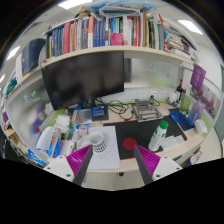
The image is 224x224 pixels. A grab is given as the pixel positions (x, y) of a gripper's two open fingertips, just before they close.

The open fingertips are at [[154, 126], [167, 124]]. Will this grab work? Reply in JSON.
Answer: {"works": true}

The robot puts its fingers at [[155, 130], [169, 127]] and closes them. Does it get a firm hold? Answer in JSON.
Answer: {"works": true}

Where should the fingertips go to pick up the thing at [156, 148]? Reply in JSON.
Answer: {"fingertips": [[157, 122], [166, 135]]}

